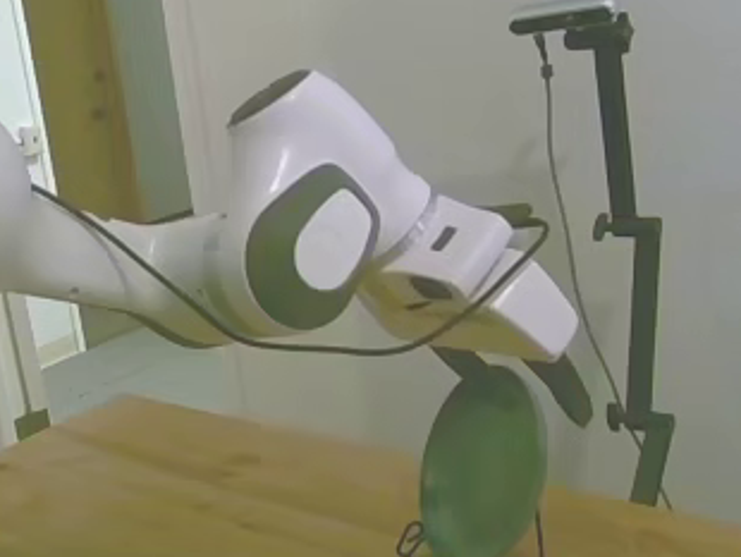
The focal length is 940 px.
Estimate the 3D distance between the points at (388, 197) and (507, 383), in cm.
24.7
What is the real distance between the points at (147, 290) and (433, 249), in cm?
20.0
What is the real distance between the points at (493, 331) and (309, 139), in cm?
19.2
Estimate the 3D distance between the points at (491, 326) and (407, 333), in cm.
12.4
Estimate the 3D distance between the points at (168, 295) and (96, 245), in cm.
6.2
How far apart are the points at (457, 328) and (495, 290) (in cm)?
8.7
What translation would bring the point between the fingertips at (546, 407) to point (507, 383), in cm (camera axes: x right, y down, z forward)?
-2.3, -1.6, 3.2
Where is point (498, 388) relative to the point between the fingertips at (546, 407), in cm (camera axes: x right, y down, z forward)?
-3.2, -1.3, 2.8
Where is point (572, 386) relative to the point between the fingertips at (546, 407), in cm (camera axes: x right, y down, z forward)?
0.1, -2.4, -6.1
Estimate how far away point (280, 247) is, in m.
0.57
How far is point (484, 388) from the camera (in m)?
0.79
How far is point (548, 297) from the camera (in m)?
0.62
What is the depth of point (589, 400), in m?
0.71
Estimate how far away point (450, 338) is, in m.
0.72
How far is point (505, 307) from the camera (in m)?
0.61
